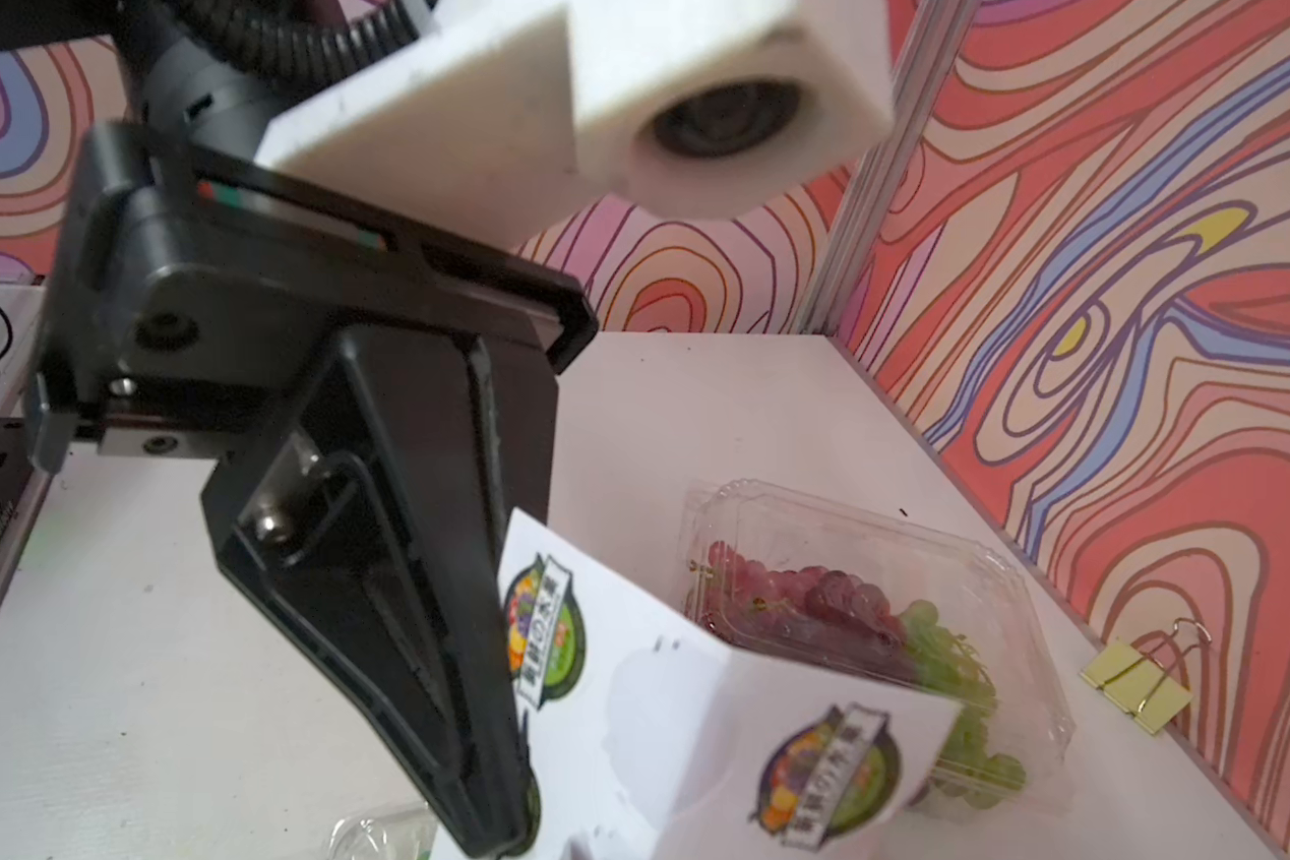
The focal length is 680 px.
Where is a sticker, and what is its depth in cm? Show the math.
Position in the image: (830, 780)
Endpoints: (764, 829), (890, 736)
Size in pixels = √((890 - 764)² + (829 - 736)²) = 157 px
Real size ≈ 2.0 cm
Distance from the camera = focal length · real size / size in pixels = 680 · 2.0 / 157 = 8.7 cm
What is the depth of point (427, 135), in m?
0.104
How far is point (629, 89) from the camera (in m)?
0.074
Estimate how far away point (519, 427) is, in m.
0.128
